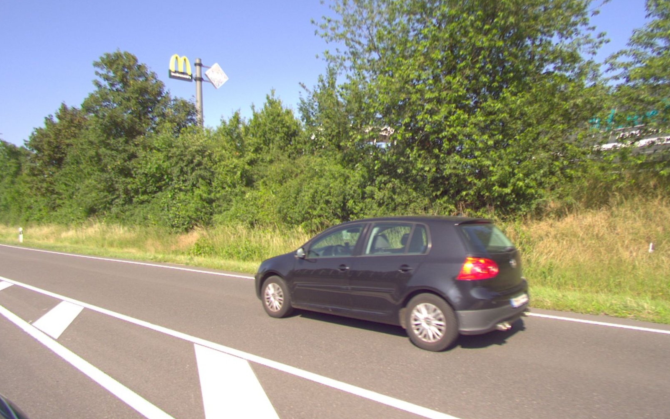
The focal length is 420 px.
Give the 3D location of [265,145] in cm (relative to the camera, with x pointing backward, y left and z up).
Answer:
(-2050, 339, 305)

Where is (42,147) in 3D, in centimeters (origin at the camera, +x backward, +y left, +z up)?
(-3529, 2411, 493)

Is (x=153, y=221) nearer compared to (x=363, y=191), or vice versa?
(x=363, y=191)

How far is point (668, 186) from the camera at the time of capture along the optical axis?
33.8 feet

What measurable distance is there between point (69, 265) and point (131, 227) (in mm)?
10422

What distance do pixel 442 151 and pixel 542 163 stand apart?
392cm

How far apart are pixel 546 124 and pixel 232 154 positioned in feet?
45.8

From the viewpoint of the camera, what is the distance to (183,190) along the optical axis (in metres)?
21.2

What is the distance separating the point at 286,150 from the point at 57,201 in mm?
25537

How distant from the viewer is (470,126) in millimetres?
12020

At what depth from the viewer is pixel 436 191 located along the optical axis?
13.9m

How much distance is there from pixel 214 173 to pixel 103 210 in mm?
11415

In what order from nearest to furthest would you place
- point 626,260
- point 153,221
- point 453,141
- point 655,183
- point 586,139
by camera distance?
point 626,260, point 655,183, point 586,139, point 453,141, point 153,221

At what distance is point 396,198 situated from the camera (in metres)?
13.1

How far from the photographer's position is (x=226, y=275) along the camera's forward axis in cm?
1112

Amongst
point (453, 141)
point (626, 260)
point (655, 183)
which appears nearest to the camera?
point (626, 260)

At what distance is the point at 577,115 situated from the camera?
11.8 m

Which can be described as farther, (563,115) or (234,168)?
(234,168)

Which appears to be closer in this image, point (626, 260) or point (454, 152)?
point (626, 260)

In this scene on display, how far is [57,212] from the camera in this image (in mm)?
37131

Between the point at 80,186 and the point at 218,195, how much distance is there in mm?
16549

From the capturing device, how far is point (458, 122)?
11574 mm

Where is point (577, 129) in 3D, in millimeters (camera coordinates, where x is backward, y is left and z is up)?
(-11292, -6682, 2137)
